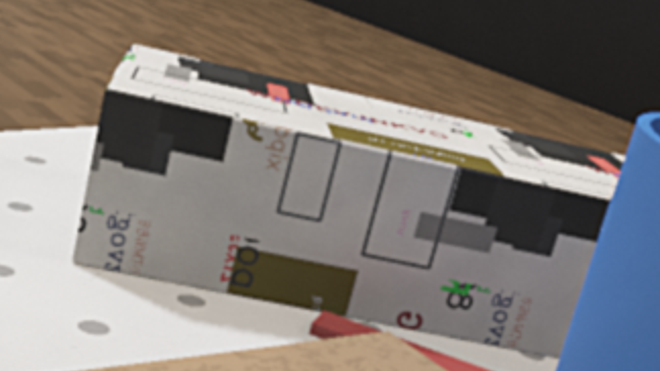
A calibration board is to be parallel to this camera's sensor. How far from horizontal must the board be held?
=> about 75°
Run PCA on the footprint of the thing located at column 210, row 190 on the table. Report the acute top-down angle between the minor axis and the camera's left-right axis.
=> about 81°
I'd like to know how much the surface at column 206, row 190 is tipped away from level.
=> about 90°
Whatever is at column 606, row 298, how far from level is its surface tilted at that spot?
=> about 90°
